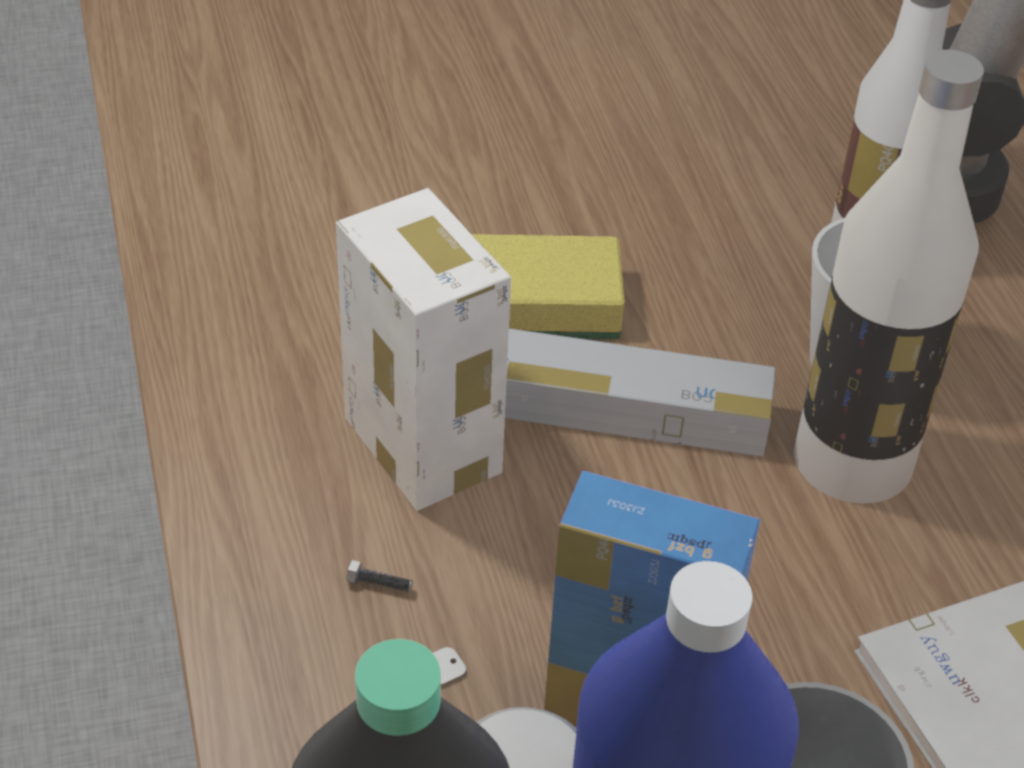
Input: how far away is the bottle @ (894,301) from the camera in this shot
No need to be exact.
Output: 974 millimeters
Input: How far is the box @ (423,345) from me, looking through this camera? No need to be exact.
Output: 978 millimeters
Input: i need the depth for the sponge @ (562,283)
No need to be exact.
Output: 1175 millimeters
